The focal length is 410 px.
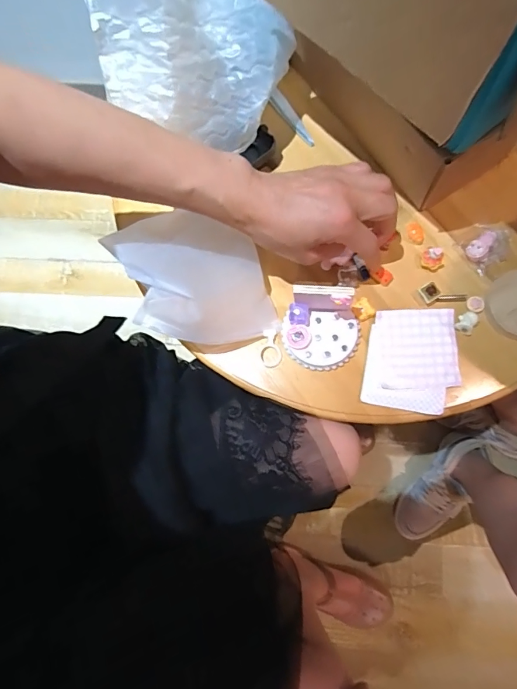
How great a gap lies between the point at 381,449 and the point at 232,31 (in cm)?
76.7

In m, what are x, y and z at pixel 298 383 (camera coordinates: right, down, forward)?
(0.041, 0.040, 0.410)

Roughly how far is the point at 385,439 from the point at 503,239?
0.567 metres

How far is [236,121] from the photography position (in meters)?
0.402

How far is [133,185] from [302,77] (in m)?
0.274

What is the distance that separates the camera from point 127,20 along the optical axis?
33.9 centimetres

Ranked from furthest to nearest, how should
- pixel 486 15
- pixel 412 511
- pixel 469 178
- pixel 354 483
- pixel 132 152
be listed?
pixel 354 483
pixel 412 511
pixel 469 178
pixel 132 152
pixel 486 15

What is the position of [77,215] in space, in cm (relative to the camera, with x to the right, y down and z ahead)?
(-44.0, -31.7, 107.0)

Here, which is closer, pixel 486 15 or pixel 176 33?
pixel 486 15

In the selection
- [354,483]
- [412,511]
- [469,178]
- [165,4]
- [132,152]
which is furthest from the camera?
[354,483]

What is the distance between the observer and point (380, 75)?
31.5cm

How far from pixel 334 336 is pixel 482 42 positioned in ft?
0.800

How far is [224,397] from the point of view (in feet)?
1.354

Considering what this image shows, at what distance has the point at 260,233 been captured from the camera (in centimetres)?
35.1

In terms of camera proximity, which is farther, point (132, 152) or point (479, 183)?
point (479, 183)

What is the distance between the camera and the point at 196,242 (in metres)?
0.409

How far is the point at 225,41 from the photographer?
14.96 inches

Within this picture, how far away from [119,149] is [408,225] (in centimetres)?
28.6

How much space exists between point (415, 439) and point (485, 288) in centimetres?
53.3

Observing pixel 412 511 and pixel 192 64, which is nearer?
pixel 192 64

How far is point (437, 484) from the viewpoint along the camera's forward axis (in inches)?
29.03

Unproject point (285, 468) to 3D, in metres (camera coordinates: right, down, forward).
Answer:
(0.028, 0.121, 0.398)

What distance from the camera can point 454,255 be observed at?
0.422 meters
